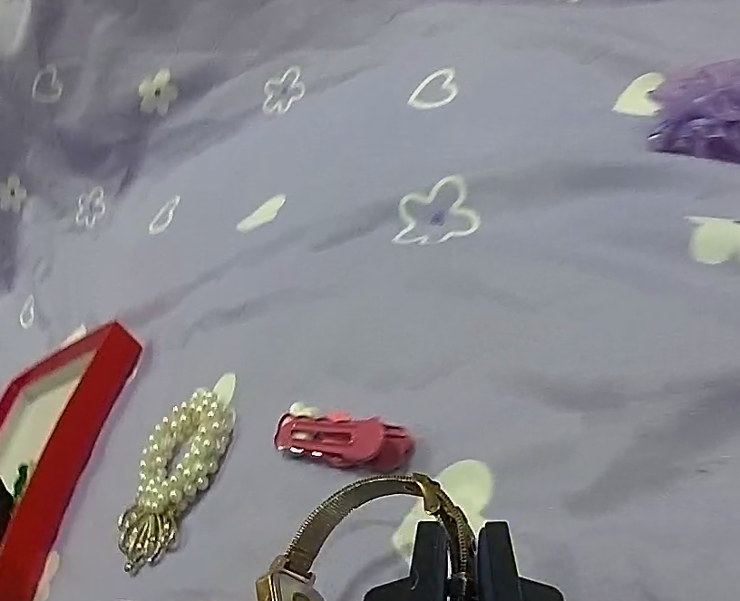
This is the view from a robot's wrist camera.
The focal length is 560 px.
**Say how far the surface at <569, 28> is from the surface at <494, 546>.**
~0.352 meters.

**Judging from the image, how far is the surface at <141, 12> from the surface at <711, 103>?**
~0.510 meters.

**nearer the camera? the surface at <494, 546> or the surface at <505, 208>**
The surface at <494, 546>.

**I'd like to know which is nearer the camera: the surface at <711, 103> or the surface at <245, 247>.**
The surface at <711, 103>.

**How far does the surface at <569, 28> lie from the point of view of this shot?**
~0.335 meters.

